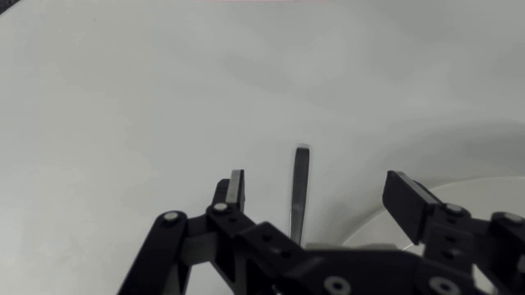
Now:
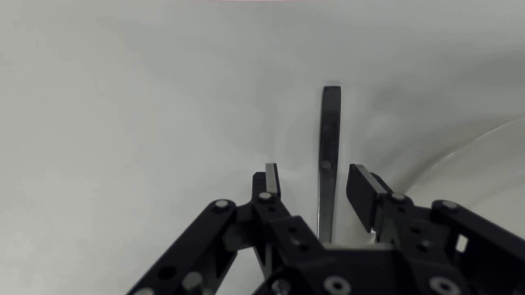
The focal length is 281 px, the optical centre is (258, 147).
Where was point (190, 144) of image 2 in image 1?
[190, 183]
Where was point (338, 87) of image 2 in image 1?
[307, 150]
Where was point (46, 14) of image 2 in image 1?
[82, 77]
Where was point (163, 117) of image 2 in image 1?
[170, 161]
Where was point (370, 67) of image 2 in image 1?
[333, 135]
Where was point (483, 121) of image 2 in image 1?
[417, 181]
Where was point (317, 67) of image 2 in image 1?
[293, 132]
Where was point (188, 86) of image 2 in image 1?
[192, 138]
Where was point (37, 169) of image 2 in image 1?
[64, 193]
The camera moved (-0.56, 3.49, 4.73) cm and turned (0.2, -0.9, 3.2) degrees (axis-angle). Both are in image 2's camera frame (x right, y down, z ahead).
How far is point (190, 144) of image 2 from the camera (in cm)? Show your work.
Match in image 1: (190, 183)
Lens distortion: small
Corrected for the turn = (190, 183) rotated by (-0.2, 0.9, -3.2) degrees = (197, 187)
Disparity in y = 187 - 144 = 43 px
Pixels from centre = 187 - 147 = 40 px
Depth = (focal length × move down - pixels from centre × move ahead) / disparity = (281 × 3.49 - 40 × 4.73) / 43 = (980.69 - 189.2) / 43 = 791.49 / 43 = 18.4 cm
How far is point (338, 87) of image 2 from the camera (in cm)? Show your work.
Match in image 1: (307, 150)
Lens distortion: small
Corrected for the turn = (307, 150) rotated by (-0.2, 0.9, -3.2) degrees = (312, 148)
Disparity in y = 148 - 87 = 61 px
Pixels from centre = 148 - 147 = 1 px
Depth = (focal length × move down - pixels from centre × move ahead) / disparity = (281 × 3.49 - 1 × 4.73) / 61 = (980.69 - 4.73) / 61 = 975.96 / 61 = 16.0 cm
